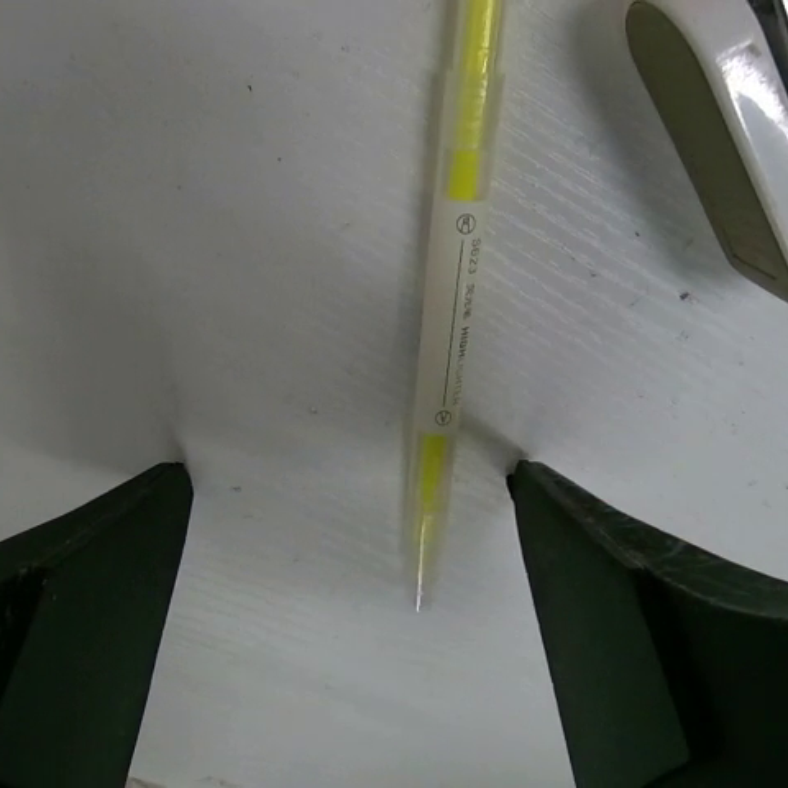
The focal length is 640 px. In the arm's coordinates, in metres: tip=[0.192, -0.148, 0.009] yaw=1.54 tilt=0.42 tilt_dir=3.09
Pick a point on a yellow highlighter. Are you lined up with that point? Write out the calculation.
Yellow highlighter: at (475, 82)
Going straight down, the gripper lands at: (350, 471)
Offset right in the image ~ 0.023 m
Offset up in the image ~ 0.082 m
Image right, in the arm's axes = (cos(yaw), sin(yaw)) = (cos(1.54), sin(1.54)) = (0.031, 1.000)
Image up, in the arm's axes = (-sin(yaw), cos(yaw)) = (-1.000, 0.031)
Move = offset right * image right + offset up * image up = 0.023 * (0.031, 1.000) + 0.082 * (-1.000, 0.031) = (-0.081, 0.026) m
Target = tip + move = (0.192, -0.148) + (-0.081, 0.026) = (0.111, -0.122) m
Distance to move = sqrt((-0.081)**2 + 0.026**2) = 0.085 m
Lined up (within 0.02 m)? 0.085 >= 0.02, so no
